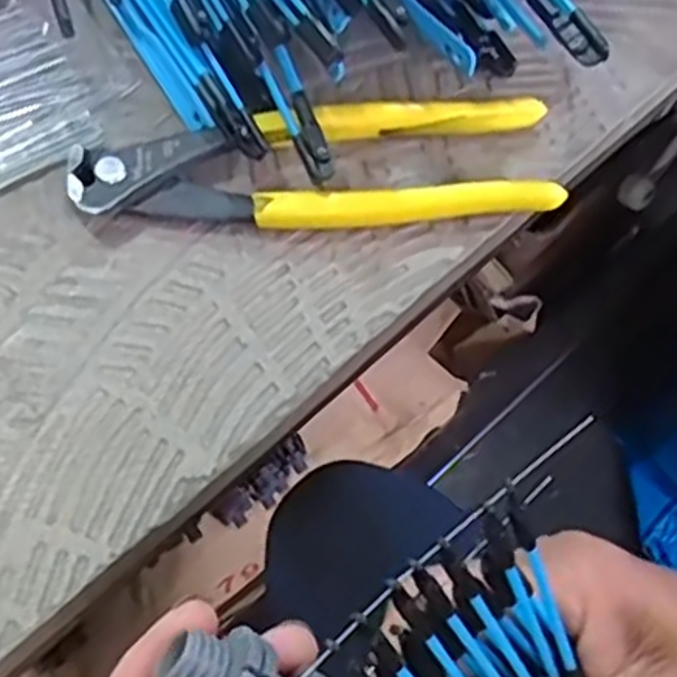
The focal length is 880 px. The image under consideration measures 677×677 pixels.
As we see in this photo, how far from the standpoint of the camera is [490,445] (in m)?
1.036

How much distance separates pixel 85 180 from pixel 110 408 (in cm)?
7.9

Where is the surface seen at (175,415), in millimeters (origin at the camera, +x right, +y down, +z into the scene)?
(-52, 25, 278)

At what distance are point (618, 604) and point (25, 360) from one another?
0.194 meters

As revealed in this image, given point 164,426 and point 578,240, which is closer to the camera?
point 164,426

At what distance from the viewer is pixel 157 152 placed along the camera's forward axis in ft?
0.997

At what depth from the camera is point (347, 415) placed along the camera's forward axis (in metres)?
0.887

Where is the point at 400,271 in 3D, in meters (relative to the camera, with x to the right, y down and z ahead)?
(0.021, -0.023, 0.301)

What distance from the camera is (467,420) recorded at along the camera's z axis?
1.044m

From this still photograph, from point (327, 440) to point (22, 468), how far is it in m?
0.598

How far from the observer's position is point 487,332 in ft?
3.331

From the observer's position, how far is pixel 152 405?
0.279m

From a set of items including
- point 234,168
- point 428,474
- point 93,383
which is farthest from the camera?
point 428,474

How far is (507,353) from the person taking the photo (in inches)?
39.94

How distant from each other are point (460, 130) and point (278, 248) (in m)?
0.080

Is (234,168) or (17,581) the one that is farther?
(234,168)

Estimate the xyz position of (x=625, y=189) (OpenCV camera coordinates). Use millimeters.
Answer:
(296, -153, 911)

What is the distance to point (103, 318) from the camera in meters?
0.291

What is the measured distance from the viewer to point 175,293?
0.296 meters

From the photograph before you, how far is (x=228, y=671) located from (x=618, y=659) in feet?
0.318

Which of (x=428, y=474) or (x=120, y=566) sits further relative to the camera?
(x=428, y=474)

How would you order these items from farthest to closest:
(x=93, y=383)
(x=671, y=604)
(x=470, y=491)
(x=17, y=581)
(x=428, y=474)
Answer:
(x=470, y=491)
(x=428, y=474)
(x=93, y=383)
(x=17, y=581)
(x=671, y=604)

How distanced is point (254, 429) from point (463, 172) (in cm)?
12.2
